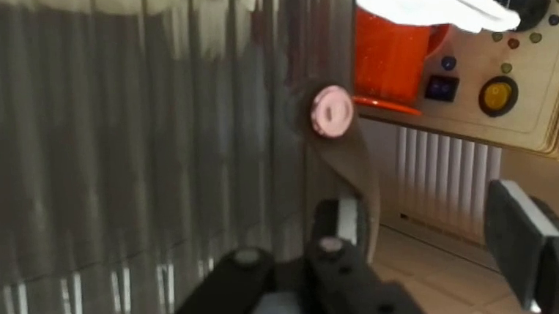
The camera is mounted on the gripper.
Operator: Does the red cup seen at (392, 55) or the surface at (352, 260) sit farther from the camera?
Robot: The red cup seen at (392, 55)
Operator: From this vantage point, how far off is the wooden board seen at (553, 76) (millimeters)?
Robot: 266 mm
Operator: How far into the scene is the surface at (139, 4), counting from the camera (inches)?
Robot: 5 in
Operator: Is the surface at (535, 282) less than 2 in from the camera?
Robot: Nope
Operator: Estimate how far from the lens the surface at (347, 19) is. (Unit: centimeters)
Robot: 16 cm
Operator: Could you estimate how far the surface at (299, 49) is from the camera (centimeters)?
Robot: 15 cm
